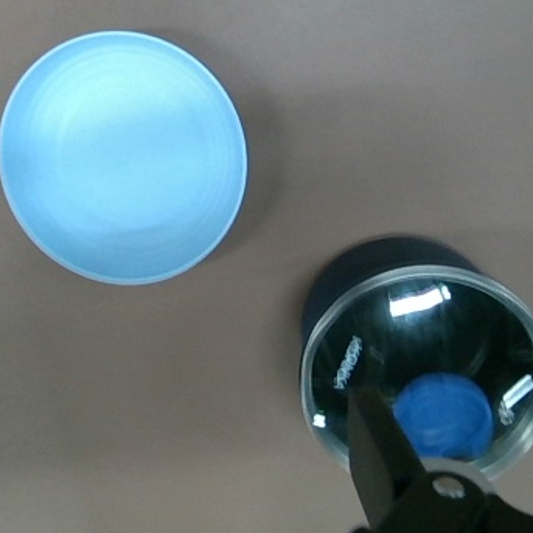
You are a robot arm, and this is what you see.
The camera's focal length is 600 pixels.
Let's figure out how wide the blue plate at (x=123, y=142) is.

19.8 cm.

